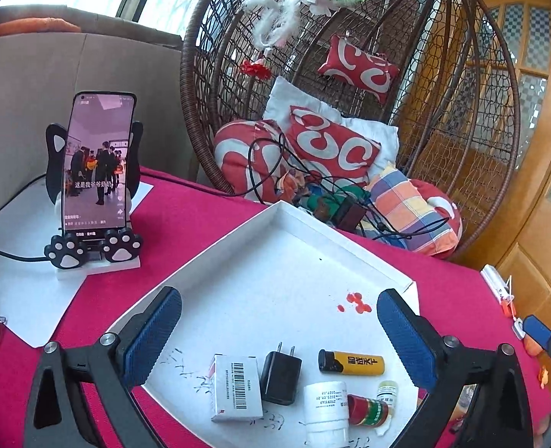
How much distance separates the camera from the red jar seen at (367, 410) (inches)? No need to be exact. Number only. 6
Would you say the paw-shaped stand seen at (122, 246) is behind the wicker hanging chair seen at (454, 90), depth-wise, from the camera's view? no
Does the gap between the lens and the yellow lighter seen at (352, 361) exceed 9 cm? yes
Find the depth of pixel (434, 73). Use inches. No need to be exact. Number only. 27
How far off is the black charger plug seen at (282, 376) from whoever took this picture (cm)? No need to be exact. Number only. 16
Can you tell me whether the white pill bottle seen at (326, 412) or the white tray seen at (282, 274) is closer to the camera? white pill bottle
